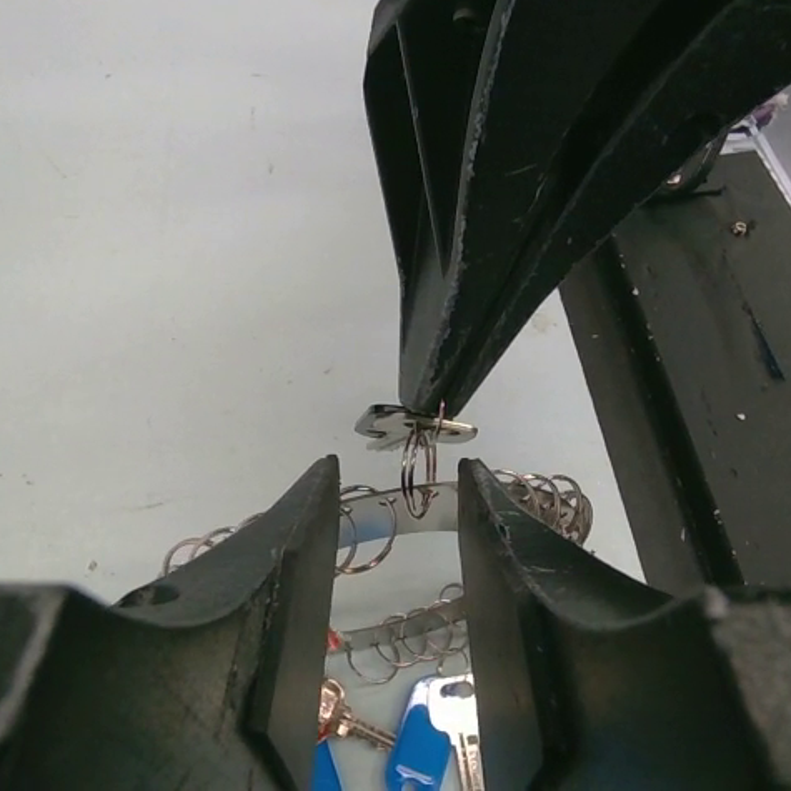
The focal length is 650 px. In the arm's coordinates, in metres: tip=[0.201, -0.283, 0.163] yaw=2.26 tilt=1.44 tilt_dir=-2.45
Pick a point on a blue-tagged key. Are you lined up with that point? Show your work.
Blue-tagged key: at (418, 758)
Going straight down, the gripper lands at: (407, 625)
Offset right in the image ≈ 0.003 m
Offset up in the image ≈ -0.051 m
Image right, in the arm's axes = (cos(yaw), sin(yaw)) = (cos(2.26), sin(2.26)) = (-0.636, 0.772)
Image up, in the arm's axes = (-sin(yaw), cos(yaw)) = (-0.772, -0.636)
Move = offset right * image right + offset up * image up = 0.003 * (-0.636, 0.772) + (-0.051) * (-0.772, -0.636) = (0.037, 0.035) m
Target = tip + move = (0.201, -0.283) + (0.037, 0.035) = (0.238, -0.248) m
Length of the move = sqrt(0.037^2 + 0.035^2) = 0.051 m
Lined up (within 0.02 m)? 0.051 >= 0.02, so no
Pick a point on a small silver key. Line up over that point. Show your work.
Small silver key: at (337, 720)
Going straight down, the gripper lands at: (407, 625)
Offset right in the image ≈ -0.028 m
Offset up in the image ≈ -0.037 m
Image right, in the arm's axes = (cos(yaw), sin(yaw)) = (cos(2.26), sin(2.26)) = (-0.636, 0.772)
Image up, in the arm's axes = (-sin(yaw), cos(yaw)) = (-0.772, -0.636)
Move = offset right * image right + offset up * image up = -0.028 * (-0.636, 0.772) + (-0.037) * (-0.772, -0.636) = (0.046, 0.002) m
Target = tip + move = (0.201, -0.283) + (0.046, 0.002) = (0.247, -0.281) m
Length of the move = sqrt(0.046^2 + 0.002^2) = 0.046 m
Lined up to begin with (within 0.02 m)? 0.046 >= 0.02, so no
